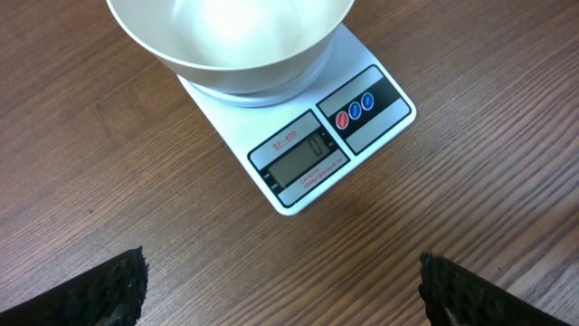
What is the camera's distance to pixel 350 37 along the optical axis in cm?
26.7

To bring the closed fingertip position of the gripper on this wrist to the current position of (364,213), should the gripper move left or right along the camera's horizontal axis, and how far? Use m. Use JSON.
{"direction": "right", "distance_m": 0.065}

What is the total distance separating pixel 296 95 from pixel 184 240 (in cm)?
15.4

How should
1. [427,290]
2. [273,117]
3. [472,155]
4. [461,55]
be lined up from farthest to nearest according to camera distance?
[461,55], [472,155], [273,117], [427,290]

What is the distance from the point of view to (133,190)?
0.254m

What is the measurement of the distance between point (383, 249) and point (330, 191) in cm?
6.5

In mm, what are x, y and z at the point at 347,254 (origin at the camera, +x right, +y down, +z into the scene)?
(48, 75, 245)

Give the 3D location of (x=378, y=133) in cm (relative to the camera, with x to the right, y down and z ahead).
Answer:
(7.6, -2.6, 25.2)

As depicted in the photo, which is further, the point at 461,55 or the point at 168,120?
the point at 461,55

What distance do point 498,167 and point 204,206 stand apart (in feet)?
0.872

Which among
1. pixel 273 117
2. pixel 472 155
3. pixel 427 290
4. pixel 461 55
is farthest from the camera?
pixel 461 55

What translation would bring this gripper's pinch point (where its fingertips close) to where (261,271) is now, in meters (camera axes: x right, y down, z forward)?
(-0.023, 0.054, 0.145)

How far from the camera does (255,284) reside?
0.238 meters

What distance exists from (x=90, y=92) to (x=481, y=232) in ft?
1.240

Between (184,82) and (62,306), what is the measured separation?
224mm

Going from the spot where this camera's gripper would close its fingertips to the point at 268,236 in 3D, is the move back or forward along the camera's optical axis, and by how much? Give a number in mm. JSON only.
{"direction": "forward", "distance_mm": 152}

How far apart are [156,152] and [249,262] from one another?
0.127 meters

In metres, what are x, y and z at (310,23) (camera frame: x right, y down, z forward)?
(0.018, -0.118, 0.247)

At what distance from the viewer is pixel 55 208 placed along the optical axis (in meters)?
0.249

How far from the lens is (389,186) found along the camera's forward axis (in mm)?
259

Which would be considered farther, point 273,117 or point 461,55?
point 461,55

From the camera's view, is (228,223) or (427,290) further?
(228,223)

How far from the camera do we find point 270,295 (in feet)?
0.774

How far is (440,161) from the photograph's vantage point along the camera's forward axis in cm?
26.5

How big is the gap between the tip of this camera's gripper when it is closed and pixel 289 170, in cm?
14.8

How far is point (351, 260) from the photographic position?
0.799ft

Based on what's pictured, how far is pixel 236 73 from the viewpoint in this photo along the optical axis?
171 mm
